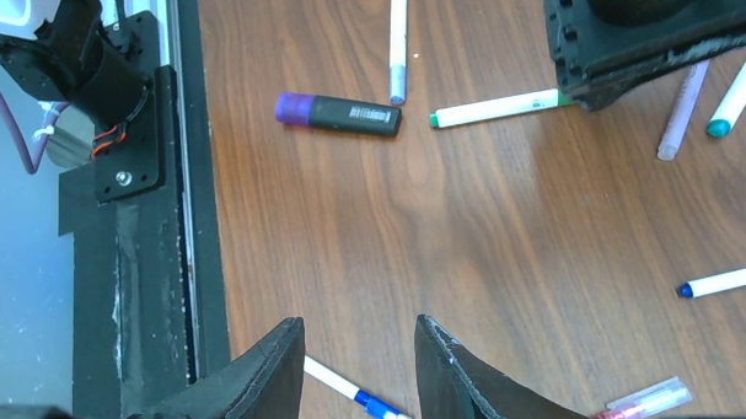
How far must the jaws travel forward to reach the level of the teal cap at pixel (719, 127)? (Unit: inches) Still 7 in.
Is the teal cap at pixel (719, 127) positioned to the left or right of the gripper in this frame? I'm going with right.
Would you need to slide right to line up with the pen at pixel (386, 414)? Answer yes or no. Yes
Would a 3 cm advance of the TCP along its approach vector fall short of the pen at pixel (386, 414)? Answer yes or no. Yes
